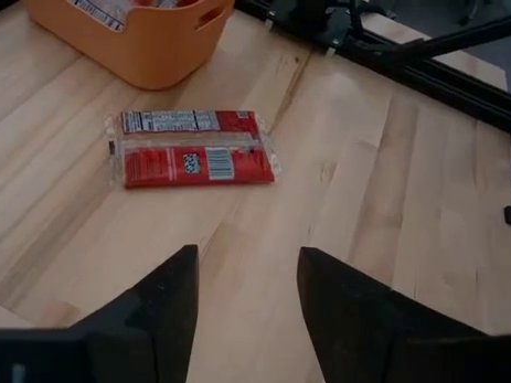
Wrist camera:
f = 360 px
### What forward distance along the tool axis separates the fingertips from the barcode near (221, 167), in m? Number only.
0.279

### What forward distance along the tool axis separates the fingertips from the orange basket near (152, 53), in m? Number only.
0.320

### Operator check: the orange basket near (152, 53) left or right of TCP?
left

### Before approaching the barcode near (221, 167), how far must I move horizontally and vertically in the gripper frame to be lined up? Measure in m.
0.009 left; 0.041 down

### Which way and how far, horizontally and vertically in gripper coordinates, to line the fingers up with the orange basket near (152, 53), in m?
0.084 left; 0.075 up

